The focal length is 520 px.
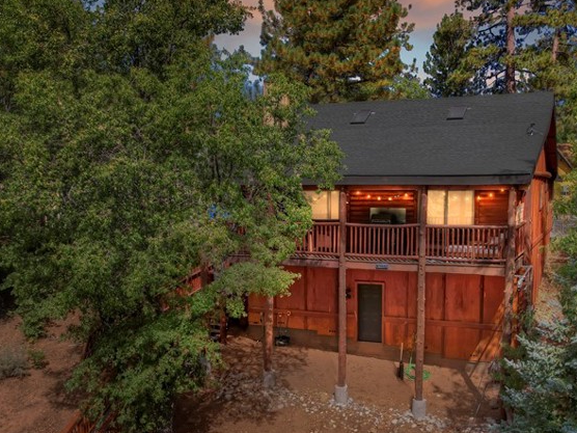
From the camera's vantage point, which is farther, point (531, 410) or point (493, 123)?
point (493, 123)

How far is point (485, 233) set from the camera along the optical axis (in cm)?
1503

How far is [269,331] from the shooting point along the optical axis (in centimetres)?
1634

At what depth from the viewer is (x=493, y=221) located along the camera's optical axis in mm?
17847

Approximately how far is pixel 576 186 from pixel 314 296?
11872mm

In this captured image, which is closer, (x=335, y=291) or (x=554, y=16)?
(x=335, y=291)

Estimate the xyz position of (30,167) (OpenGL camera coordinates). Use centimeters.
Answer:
(-560, 102, -1159)

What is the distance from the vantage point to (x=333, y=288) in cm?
1912

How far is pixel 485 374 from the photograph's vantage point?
16.2 metres

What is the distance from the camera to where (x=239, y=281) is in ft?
38.7

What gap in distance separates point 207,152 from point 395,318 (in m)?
9.42

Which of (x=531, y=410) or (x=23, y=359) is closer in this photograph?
(x=531, y=410)

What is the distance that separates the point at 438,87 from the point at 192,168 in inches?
1182

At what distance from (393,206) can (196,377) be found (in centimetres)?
961

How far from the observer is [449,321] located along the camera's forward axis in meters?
17.5

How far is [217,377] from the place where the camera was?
55.1 ft

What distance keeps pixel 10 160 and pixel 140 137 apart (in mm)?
4810

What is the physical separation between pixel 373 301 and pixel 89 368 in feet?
33.6

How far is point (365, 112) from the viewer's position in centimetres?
2014

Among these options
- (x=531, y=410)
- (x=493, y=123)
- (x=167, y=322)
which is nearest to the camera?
(x=531, y=410)

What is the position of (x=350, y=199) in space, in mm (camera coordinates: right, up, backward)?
(2250, 552, -19184)

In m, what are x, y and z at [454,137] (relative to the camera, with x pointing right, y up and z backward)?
(5.19, 2.42, -16.69)

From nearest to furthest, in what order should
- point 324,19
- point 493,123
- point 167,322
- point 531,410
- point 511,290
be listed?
point 531,410
point 167,322
point 511,290
point 493,123
point 324,19
